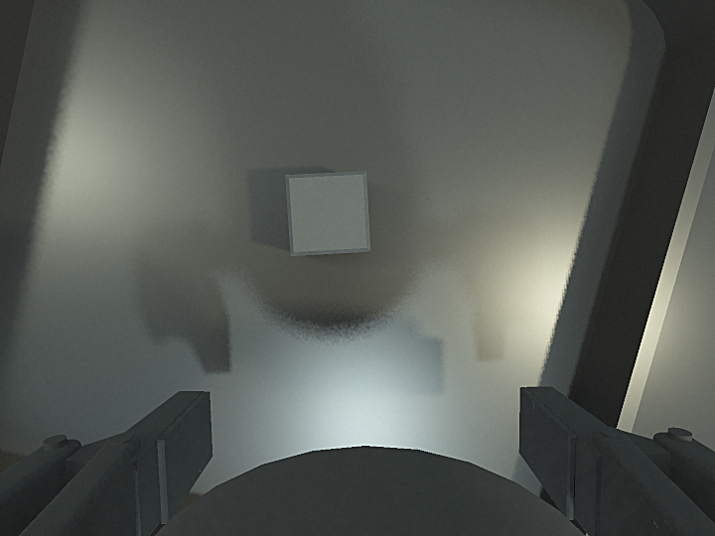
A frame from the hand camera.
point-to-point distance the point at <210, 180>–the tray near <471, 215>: 10.3 centimetres
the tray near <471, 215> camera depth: 17.8 centimetres
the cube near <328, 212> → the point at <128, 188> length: 8.3 centimetres
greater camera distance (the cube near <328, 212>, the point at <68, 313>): the point at <68, 313>
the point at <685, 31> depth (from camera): 16.6 centimetres
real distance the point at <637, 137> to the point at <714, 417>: 12.3 centimetres
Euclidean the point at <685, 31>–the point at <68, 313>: 25.8 centimetres
